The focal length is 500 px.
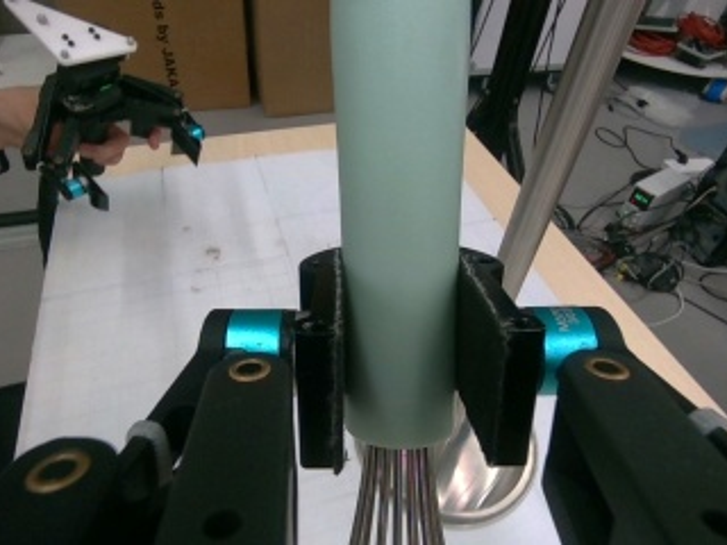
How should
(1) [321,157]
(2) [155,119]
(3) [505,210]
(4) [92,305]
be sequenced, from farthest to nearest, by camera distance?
1. (1) [321,157]
2. (3) [505,210]
3. (4) [92,305]
4. (2) [155,119]

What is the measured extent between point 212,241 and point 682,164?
6.417ft

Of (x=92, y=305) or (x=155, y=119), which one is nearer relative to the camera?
(x=155, y=119)

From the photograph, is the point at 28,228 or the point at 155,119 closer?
the point at 155,119

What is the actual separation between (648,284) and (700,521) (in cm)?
165.5

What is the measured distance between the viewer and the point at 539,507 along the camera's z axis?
368 millimetres

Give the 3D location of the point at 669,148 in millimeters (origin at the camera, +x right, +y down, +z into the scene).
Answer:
(1268, -515, 2088)

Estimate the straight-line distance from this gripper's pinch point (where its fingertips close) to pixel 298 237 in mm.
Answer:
456

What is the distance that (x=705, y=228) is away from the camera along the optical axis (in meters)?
1.52

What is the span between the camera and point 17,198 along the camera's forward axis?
4.945 feet

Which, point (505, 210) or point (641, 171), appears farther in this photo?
point (641, 171)

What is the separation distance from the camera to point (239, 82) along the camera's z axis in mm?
2019

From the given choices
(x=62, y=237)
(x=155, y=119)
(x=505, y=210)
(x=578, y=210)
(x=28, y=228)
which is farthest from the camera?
(x=578, y=210)

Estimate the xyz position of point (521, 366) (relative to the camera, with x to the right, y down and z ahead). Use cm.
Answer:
(2.2, 1.3, 7.1)

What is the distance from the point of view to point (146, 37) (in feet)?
5.85

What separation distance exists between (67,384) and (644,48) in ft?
9.41

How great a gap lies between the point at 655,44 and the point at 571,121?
2.81 m

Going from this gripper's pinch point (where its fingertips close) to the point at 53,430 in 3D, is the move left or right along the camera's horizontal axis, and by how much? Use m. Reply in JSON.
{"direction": "left", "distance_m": 0.250}

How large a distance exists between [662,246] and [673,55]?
4.666 feet

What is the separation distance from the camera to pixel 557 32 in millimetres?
2295

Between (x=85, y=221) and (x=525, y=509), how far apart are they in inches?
20.91

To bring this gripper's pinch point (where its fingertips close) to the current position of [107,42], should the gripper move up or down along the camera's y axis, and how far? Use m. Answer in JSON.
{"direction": "up", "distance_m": 0.193}

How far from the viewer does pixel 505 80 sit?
138.2 centimetres

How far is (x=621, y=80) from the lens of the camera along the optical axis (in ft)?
8.27

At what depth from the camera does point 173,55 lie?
1.86 m

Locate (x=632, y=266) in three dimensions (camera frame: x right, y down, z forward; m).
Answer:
(0.812, -0.017, 1.518)

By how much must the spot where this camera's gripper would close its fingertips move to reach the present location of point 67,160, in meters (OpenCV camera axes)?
(-0.241, -0.096, 0.270)
